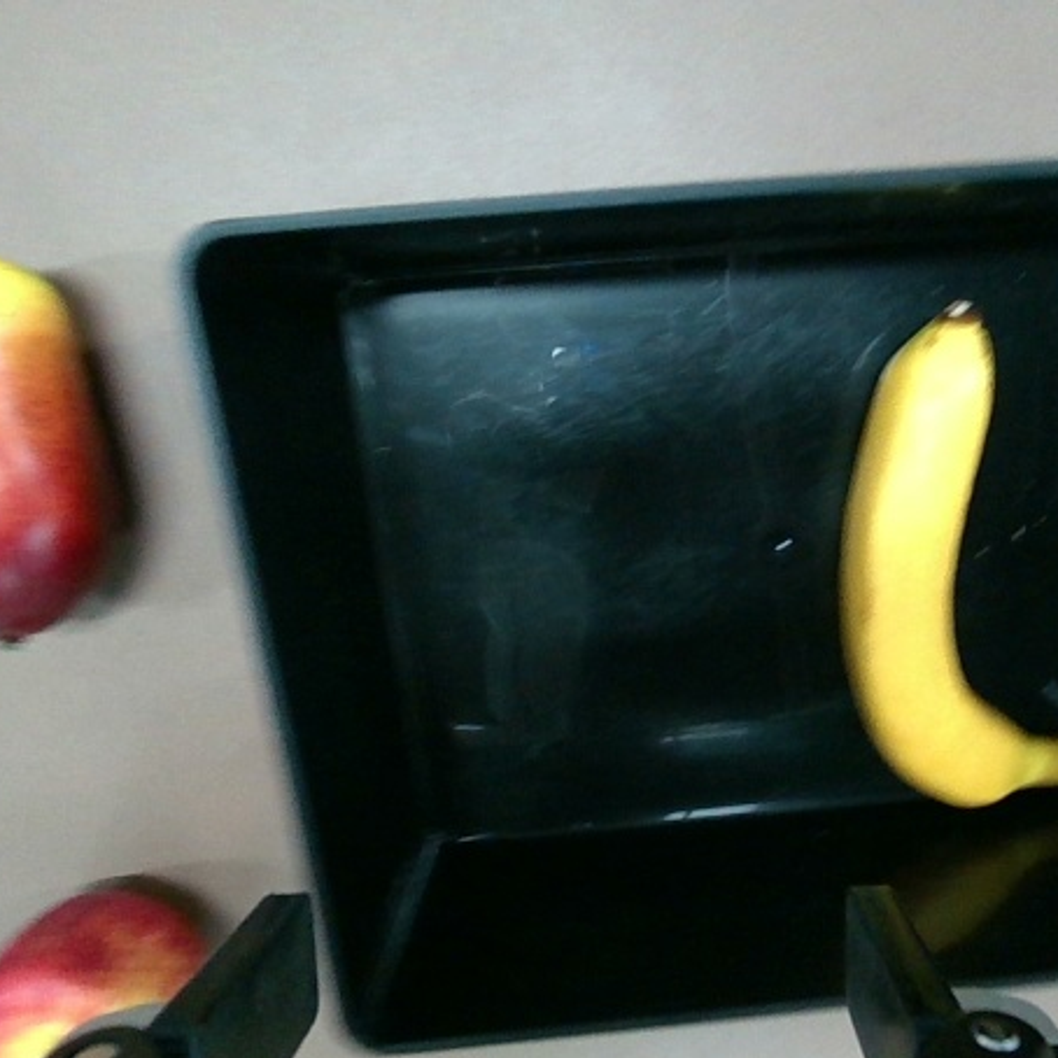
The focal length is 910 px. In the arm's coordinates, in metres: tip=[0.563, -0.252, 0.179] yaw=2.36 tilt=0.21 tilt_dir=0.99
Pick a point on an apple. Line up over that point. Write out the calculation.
Apple: at (115, 949)
Going straight down, the gripper lands at: (594, 594)
Error right in the image ≈ -0.179 m
Error up in the image ≈ -0.117 m
Image right, in the arm's axes = (cos(yaw), sin(yaw)) = (cos(2.36), sin(2.36)) = (-0.710, 0.704)
Image up, in the arm's axes = (-sin(yaw), cos(yaw)) = (-0.704, -0.710)
Move = error right × image right + error up × image up = -0.179 × (-0.710, 0.704) + (-0.117) × (-0.704, -0.710) = (0.209, -0.043) m
Target = tip + move = (0.563, -0.252) + (0.209, -0.043) = (0.772, -0.295) m
Distance to move = √(0.209² + (-0.043)²) = 0.213 m
Lined up before moving (within 0.02 m)? 0.213 ≥ 0.02, so no
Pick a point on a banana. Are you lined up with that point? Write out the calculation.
Banana: at (954, 746)
Going straight down, the gripper lands at: (594, 594)
Error right in the image ≈ 0.129 m
Error up in the image ≈ -0.052 m
Image right, in the arm's axes = (cos(yaw), sin(yaw)) = (cos(2.36), sin(2.36)) = (-0.710, 0.704)
Image up, in the arm's axes = (-sin(yaw), cos(yaw)) = (-0.704, -0.710)
Move = error right × image right + error up × image up = 0.129 × (-0.710, 0.704) + (-0.052) × (-0.704, -0.710) = (-0.055, 0.128) m
Target = tip + move = (0.563, -0.252) + (-0.055, 0.128) = (0.508, -0.124) m
Distance to move = √((-0.055)² + 0.128²) = 0.139 m
Lined up (within 0.02 m)? 0.139 ≥ 0.02, so no
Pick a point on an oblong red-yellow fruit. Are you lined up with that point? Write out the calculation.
Oblong red-yellow fruit: at (1, 467)
Going straight down, the gripper lands at: (594, 594)
Error right in the image ≈ -0.175 m
Error up in the image ≈ 0.063 m
Image right, in the arm's axes = (cos(yaw), sin(yaw)) = (cos(2.36), sin(2.36)) = (-0.710, 0.704)
Image up, in the arm's axes = (-sin(yaw), cos(yaw)) = (-0.704, -0.710)
Move = error right × image right + error up × image up = -0.175 × (-0.710, 0.704) + 0.063 × (-0.704, -0.710) = (0.080, -0.168) m
Target = tip + move = (0.563, -0.252) + (0.080, -0.168) = (0.643, -0.420) m
Distance to move = √(0.080² + (-0.168)²) = 0.186 m
Lined up (within 0.02 m)? 0.186 ≥ 0.02, so no
